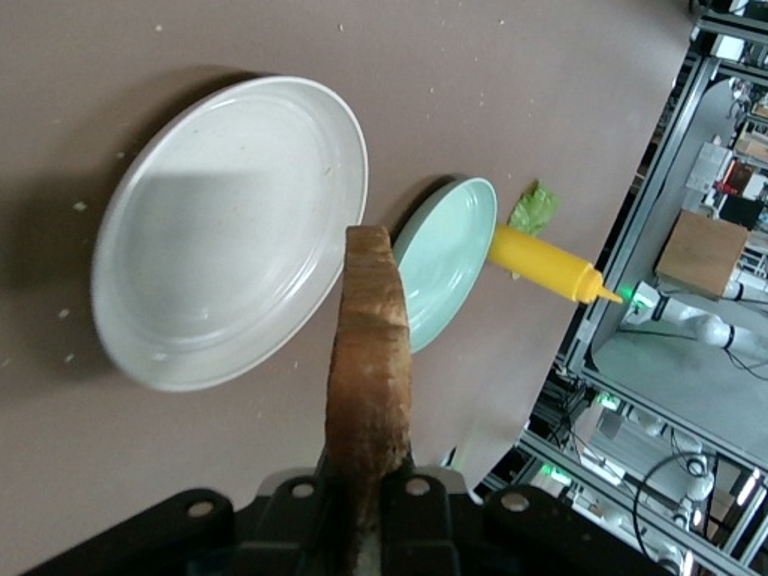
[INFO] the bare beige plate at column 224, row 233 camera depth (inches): 13.6
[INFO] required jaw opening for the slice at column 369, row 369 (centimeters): 1.8
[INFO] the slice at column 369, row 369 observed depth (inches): 4.7
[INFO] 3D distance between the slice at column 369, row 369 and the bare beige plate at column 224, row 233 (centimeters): 24.8
